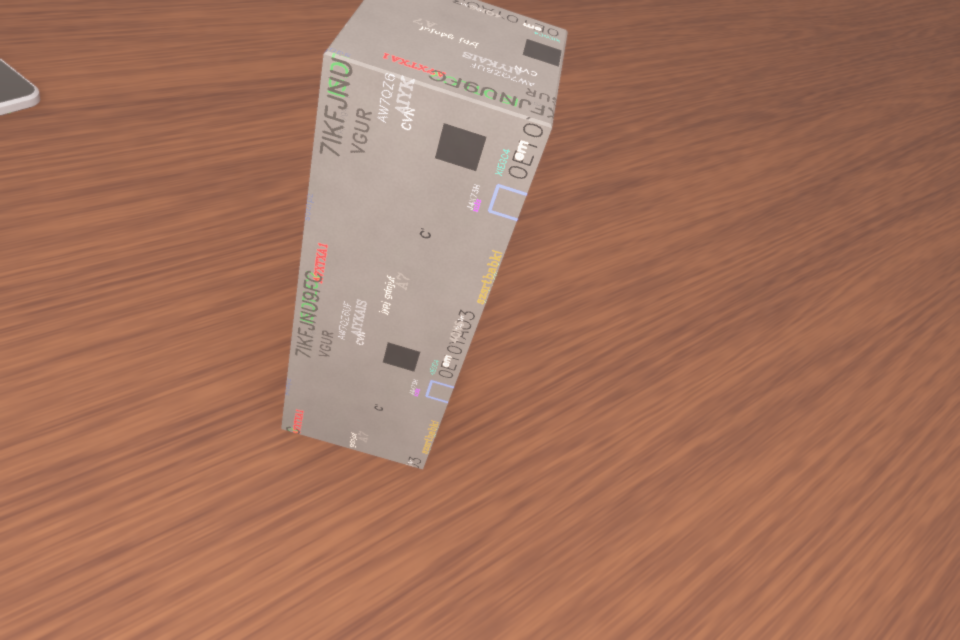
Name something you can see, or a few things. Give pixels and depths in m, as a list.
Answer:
- box (411, 211): 0.241 m

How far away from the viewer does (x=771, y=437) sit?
0.422m

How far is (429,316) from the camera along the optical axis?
0.274 m

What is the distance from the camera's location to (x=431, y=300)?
26.8 cm

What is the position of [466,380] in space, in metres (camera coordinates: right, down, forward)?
(-0.007, 0.033, 0.391)

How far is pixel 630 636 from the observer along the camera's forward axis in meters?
0.315

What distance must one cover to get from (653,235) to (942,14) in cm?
106.5

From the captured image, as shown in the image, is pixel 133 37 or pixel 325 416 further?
pixel 133 37

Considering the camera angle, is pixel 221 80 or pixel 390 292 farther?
pixel 221 80

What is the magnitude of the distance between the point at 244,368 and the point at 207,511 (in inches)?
3.11

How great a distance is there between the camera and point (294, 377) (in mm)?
312

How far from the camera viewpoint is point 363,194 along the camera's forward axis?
0.786 ft

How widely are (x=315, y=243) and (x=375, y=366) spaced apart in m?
0.064

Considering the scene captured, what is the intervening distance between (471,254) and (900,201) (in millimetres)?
600

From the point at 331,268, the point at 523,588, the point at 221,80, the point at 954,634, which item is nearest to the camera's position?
the point at 331,268

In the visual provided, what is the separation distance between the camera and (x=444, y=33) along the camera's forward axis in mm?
236

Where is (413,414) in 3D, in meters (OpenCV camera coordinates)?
(-0.029, 0.042, 0.317)

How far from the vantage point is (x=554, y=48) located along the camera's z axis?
9.86 inches
